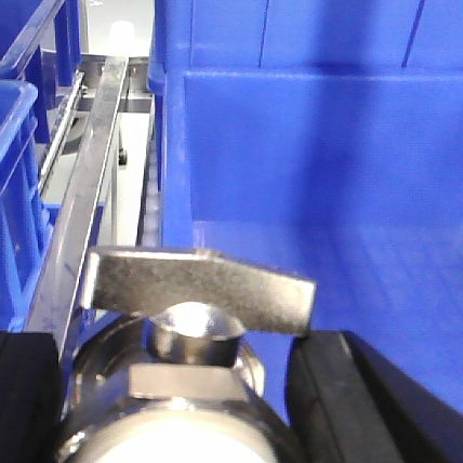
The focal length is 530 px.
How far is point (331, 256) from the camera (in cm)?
54.3
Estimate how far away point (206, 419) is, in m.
0.09
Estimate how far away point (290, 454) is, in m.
0.09
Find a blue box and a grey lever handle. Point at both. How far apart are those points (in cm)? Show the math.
Blue box: at (364, 184), depth ≈ 51.8 cm
Grey lever handle: at (135, 281), depth ≈ 11.4 cm
Offset in the image plane ≈ 20.2 cm
Depth offset = 51.8 − 11.4 = 40.4 cm
Straight-line distance = √(offset in the image plane² + depth offset²) = √(20.2² + 40.4²) = 45.2 cm
